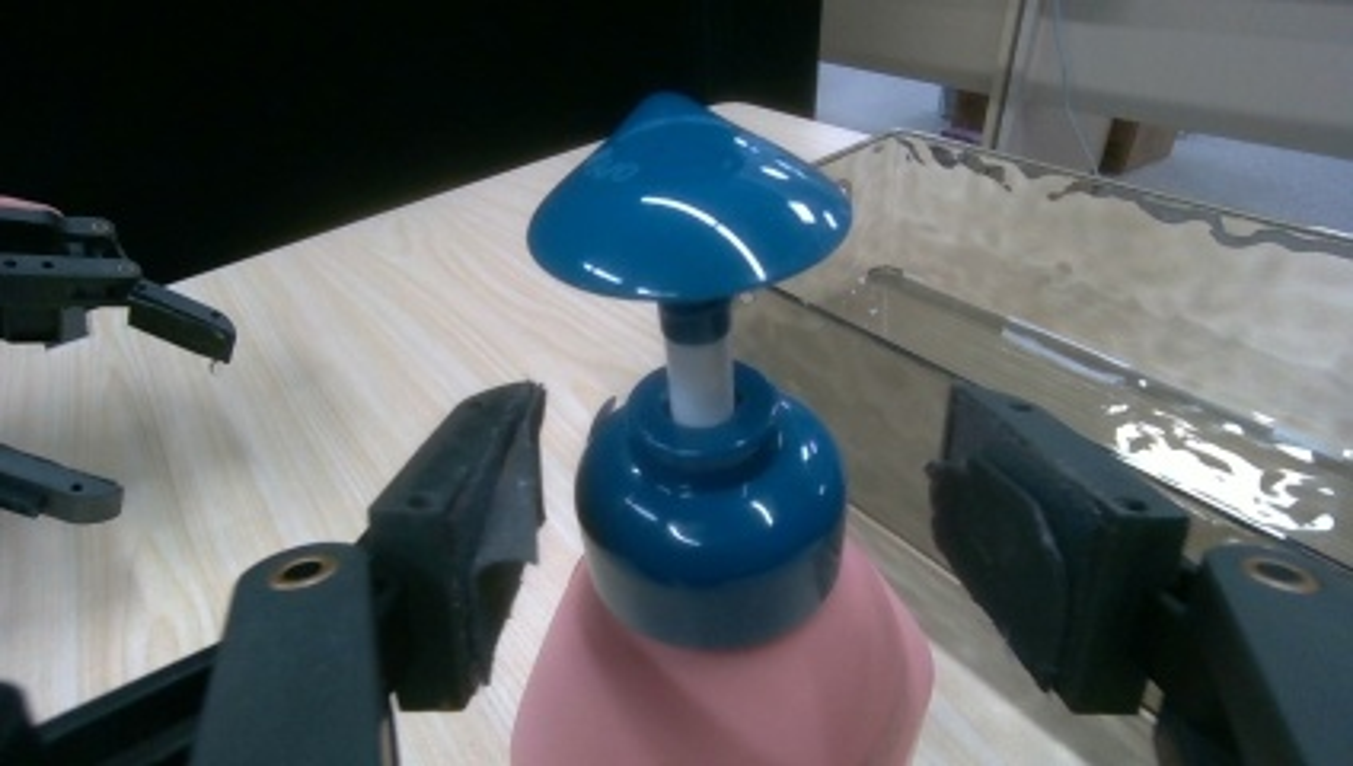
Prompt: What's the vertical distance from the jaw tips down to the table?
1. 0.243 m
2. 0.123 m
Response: 2

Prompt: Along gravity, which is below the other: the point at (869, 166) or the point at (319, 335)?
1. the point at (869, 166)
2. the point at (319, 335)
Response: 2

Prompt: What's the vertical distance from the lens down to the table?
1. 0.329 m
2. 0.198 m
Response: 2

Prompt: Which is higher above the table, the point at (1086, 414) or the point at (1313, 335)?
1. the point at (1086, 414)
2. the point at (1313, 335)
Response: 2

